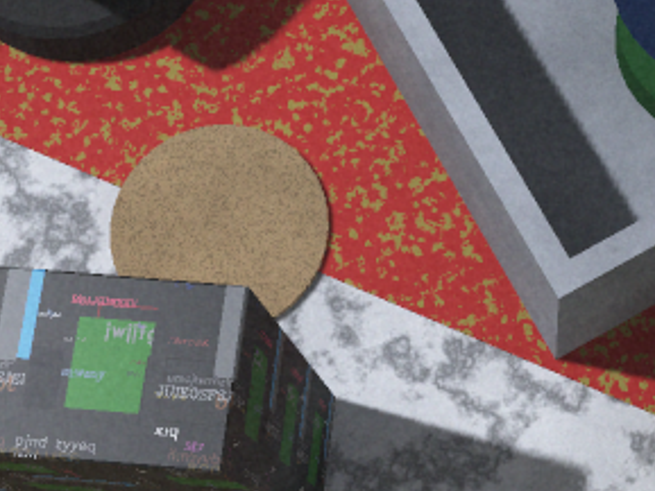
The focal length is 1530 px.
The estimated depth of the box located at 30,385 from the camera is 48 cm.
Measured in 3D, the distance from pixel 295,428 to the box located at 30,385 is 13 cm.
Measured from the camera, the coaster located at 223,216 is 70 cm away.
